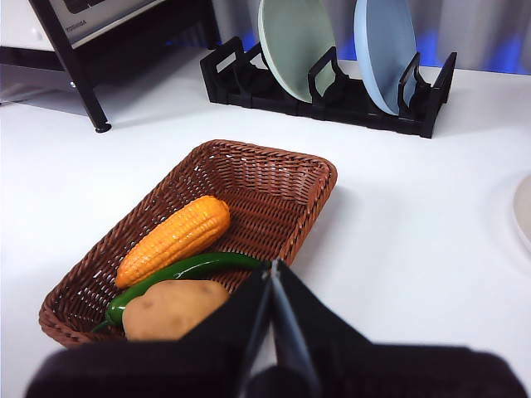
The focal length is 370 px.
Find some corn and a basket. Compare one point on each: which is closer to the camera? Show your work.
Corn: pixel (196, 225), depth: about 39.3 cm
Basket: pixel (275, 191), depth: about 47.3 cm
Depths: 39.3 < 47.3
Closer to the camera: corn
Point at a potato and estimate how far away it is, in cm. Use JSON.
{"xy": [172, 307], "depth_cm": 31.0}
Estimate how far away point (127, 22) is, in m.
0.702
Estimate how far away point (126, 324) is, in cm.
31.6
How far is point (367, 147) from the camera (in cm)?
55.4
